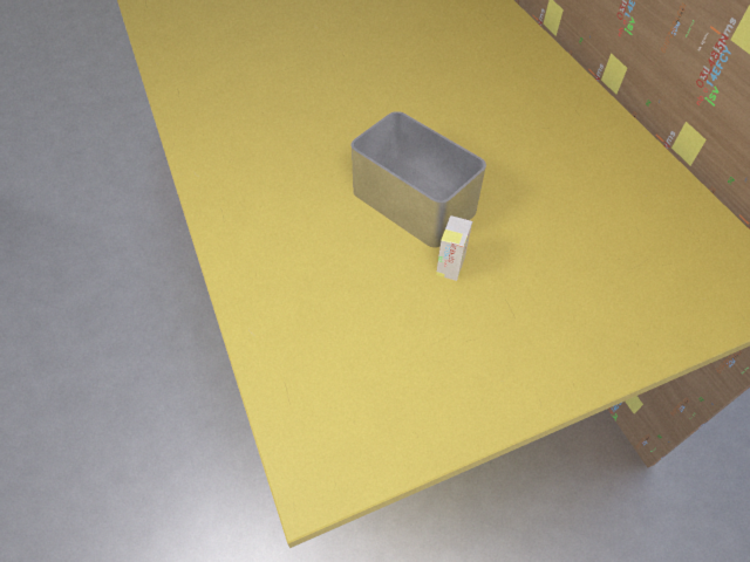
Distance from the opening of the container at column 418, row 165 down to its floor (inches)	4.0
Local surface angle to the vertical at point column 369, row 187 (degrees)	0
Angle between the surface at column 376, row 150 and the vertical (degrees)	0
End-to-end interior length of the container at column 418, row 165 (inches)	7.4
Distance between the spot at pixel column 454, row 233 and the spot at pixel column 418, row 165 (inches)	8.9
